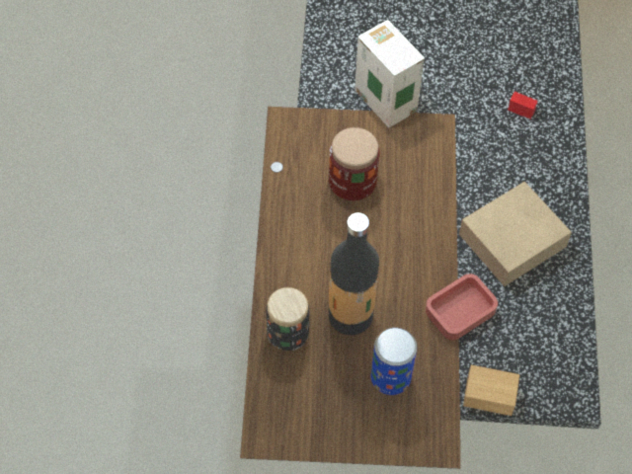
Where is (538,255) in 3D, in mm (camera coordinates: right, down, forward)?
(378, 31, 2110)

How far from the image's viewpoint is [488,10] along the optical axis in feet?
8.006

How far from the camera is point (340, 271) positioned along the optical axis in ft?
6.270

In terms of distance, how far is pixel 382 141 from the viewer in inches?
89.53

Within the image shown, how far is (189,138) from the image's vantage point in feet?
11.116

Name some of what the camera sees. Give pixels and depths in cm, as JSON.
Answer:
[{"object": "jar", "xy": [287, 319], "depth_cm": 197.2}, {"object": "tray", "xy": [461, 306], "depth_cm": 209.9}]

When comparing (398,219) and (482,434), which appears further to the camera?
(482,434)

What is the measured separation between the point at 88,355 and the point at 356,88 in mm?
1126

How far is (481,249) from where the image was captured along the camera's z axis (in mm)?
2129

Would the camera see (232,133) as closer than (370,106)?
No

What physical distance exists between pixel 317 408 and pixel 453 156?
0.553m

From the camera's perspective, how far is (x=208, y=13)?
3616 millimetres

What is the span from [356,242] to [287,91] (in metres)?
1.678

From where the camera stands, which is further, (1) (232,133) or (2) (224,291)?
(1) (232,133)

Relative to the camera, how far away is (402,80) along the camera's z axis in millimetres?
2186

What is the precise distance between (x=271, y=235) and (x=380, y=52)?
1.227 feet

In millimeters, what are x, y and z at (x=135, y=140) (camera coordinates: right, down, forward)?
(-491, -262, 3382)

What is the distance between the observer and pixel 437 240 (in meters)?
2.169
